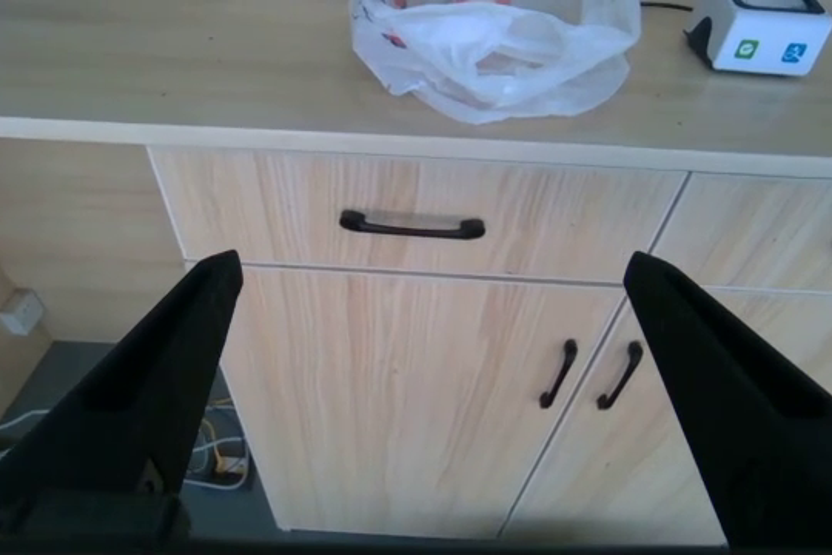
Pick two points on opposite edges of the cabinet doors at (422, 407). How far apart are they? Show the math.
Real span ≈ 42.5 cm
Endpoints: (232, 395), (558, 416)
Apparent span = √((558 − 232)² + (416 − 395)²) = 327 px
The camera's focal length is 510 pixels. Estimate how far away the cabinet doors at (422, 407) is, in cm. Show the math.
Depth = focal length × real span ÷ apparent span = 510 × 42.5 ÷ 327 = 66.3 cm
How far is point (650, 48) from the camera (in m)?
0.547
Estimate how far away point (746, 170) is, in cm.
40.4
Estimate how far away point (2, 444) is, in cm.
118.3
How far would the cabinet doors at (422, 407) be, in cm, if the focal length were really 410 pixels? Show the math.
Depth = focal length × real span ÷ apparent span = 410 × 42.5 ÷ 327 = 53.3 cm
